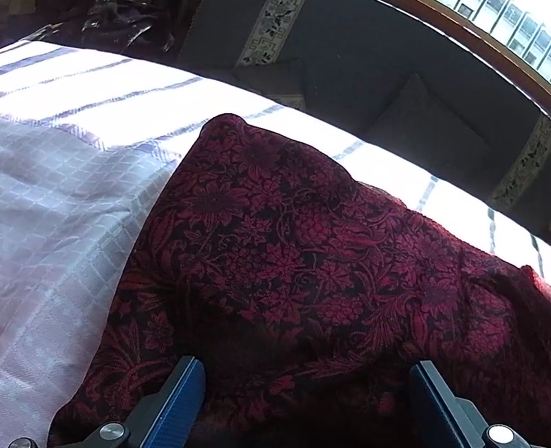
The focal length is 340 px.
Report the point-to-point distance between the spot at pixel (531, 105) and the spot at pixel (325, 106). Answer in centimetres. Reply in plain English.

The estimated distance from the spot at pixel (325, 106) to the spot at pixel (531, 105) is 75.1cm.

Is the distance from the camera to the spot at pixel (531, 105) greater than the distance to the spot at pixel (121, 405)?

yes

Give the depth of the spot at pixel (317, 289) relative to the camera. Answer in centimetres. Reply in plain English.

The spot at pixel (317, 289) lies at roughly 12.4cm from the camera.

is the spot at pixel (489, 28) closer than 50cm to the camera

no

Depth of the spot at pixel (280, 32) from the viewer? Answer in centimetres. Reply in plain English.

Looking through the camera, the spot at pixel (280, 32) is about 99.3cm away.

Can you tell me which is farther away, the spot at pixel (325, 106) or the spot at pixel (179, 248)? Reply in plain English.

Given the spot at pixel (325, 106) and the spot at pixel (179, 248), the farther one from the lens is the spot at pixel (325, 106).

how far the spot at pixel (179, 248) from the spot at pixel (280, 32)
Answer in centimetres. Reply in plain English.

The vector from the spot at pixel (179, 248) to the spot at pixel (280, 32) has a length of 108.1cm.

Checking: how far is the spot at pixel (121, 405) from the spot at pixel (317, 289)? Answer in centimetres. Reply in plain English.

distance from the spot at pixel (121, 405) to the spot at pixel (317, 289) is roughly 8.1cm

